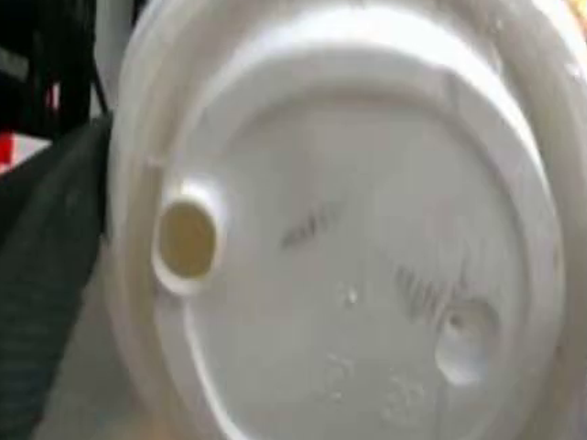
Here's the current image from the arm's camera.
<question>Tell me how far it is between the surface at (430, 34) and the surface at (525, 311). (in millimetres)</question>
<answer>40 mm.</answer>
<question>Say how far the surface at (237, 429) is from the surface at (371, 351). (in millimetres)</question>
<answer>26 mm.</answer>
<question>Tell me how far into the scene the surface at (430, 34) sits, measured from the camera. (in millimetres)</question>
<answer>108 mm.</answer>
